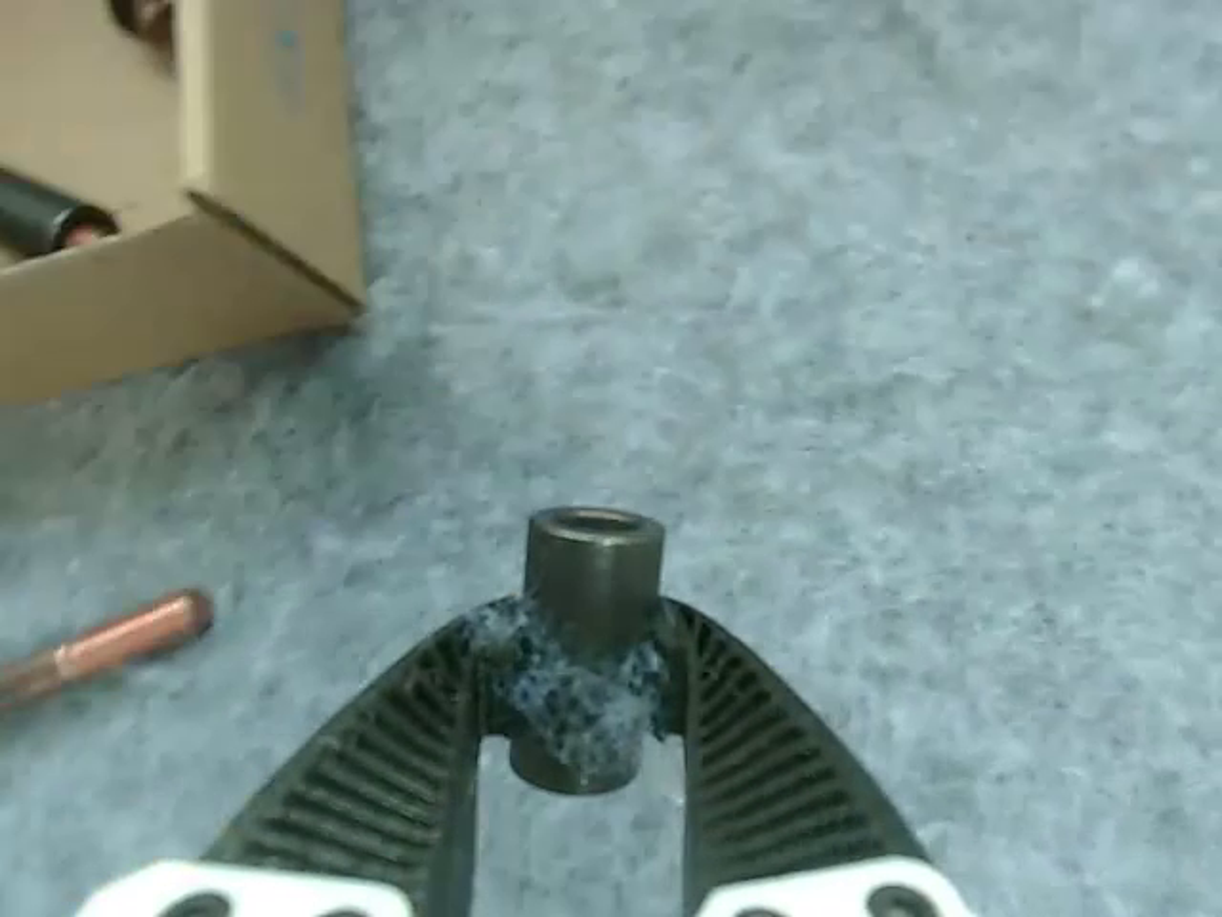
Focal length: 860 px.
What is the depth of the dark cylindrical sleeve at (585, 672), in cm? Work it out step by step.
Actual size ≈ 3.5 cm
Edges: (576, 792), (599, 511)
Size in pixels = √((599 - 576)² + (792 - 511)²) = 282 px
Depth = focal length × actual size / size in pixels = 860 × 3.5 / 282 = 10.7 cm
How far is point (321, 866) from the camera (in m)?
0.078
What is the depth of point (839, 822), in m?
0.084
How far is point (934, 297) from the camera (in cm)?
16.1
